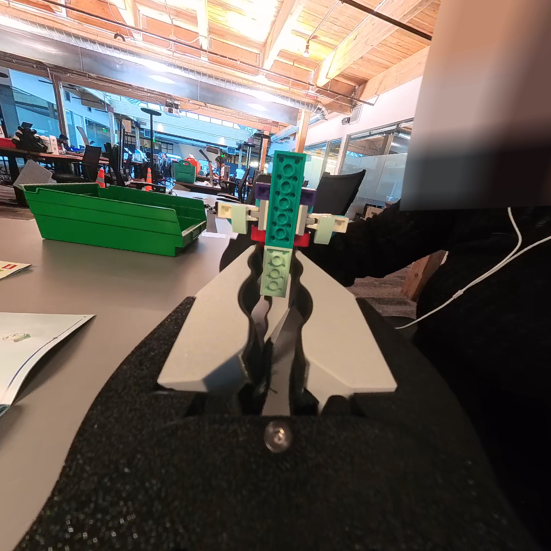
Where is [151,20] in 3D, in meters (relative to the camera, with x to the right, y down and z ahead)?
(-2.291, -4.689, 4.256)

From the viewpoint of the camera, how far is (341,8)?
337.0 centimetres

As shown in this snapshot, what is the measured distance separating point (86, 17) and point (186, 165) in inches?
126.12

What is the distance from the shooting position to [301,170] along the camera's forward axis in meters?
0.11

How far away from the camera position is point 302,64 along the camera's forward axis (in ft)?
16.29

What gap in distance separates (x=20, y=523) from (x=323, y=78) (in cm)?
635.0

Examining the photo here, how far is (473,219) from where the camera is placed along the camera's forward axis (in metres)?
0.30

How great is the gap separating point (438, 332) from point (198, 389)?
1.036ft

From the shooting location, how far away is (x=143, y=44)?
4169 mm

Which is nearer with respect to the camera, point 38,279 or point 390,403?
point 390,403

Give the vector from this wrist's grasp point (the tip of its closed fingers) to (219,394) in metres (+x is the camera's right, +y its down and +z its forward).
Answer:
(-0.016, 0.048, -0.087)

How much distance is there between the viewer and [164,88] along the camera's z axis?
4.87 metres

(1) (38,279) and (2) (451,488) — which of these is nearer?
(2) (451,488)

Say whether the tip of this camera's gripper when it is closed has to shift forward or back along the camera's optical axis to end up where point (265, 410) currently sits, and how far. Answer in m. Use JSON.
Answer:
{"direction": "forward", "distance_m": 0.051}

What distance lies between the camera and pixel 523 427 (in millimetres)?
199

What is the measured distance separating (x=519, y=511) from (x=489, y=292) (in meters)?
0.19

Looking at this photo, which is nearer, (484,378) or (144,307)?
(484,378)

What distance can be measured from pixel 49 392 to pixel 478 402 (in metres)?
0.39

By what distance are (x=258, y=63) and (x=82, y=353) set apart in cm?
646.6

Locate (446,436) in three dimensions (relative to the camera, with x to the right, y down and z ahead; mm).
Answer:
(40, 37, 53)

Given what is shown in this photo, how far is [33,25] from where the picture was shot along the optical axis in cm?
375.3

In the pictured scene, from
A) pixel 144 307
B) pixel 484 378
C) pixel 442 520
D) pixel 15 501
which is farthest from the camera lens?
pixel 144 307

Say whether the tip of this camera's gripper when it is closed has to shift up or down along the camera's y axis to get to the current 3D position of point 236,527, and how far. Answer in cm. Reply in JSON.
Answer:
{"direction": "down", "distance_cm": 5.7}

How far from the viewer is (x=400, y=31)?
141.09 inches

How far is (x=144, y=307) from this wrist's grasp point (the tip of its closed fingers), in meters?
0.25

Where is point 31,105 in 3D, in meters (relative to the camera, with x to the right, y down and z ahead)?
(-5.058, -3.513, 4.785)

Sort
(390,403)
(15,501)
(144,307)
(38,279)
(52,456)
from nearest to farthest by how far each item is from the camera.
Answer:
(390,403)
(15,501)
(52,456)
(144,307)
(38,279)
